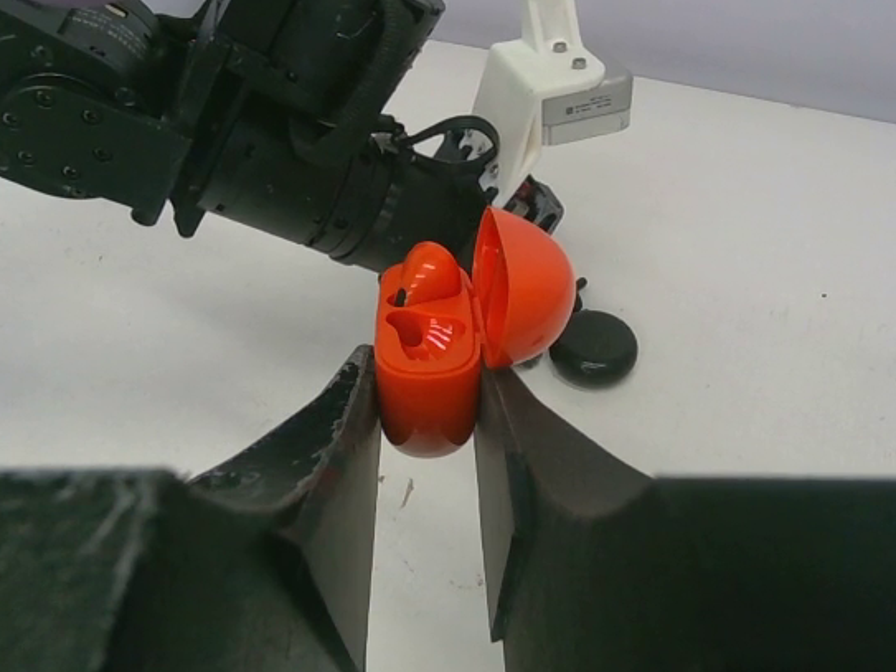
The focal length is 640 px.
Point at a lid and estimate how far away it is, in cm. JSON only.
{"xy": [523, 279], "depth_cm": 11.6}
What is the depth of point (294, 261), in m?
0.461
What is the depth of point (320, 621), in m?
0.065
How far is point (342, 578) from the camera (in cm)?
7.8
